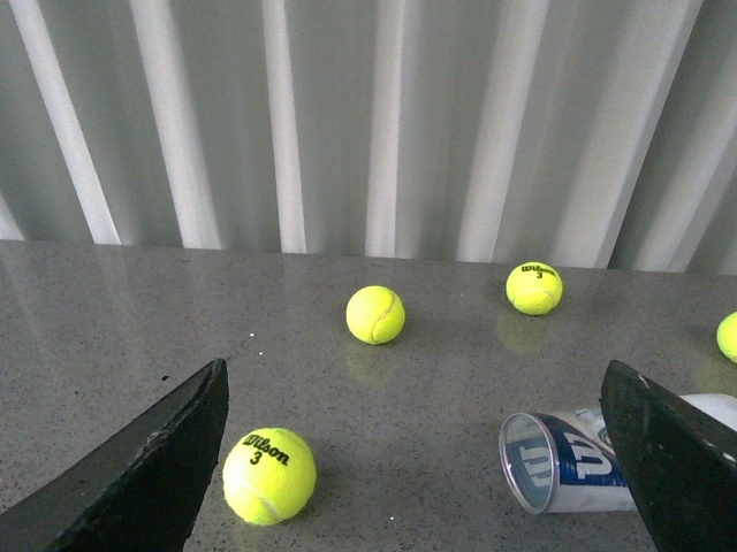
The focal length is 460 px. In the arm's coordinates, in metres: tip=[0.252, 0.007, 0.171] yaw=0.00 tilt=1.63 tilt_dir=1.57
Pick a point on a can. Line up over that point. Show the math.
Can: pixel (559, 460)
Spot straight below the gripper: below the picture
Offset right in the picture: about 0.127 m
Offset up in the picture: about 0.144 m
Picture right, in the arm's axes = (cos(yaw), sin(yaw)) = (cos(0.00), sin(0.00)) = (1.000, 0.000)
Picture up, in the arm's axes = (-sin(yaw), cos(yaw)) = (0.000, 1.000)
Move = offset right * picture right + offset up * picture up = 0.127 * (1.000, 0.000) + 0.144 * (0.000, 1.000) = (0.127, 0.144) m
Target = tip + move = (0.252, 0.007) + (0.127, 0.144) = (0.379, 0.151) m
Distance to move = sqrt(0.127^2 + 0.144^2) = 0.192 m
Lined up to begin with (within 0.02 m)? 0.192 >= 0.02, so no
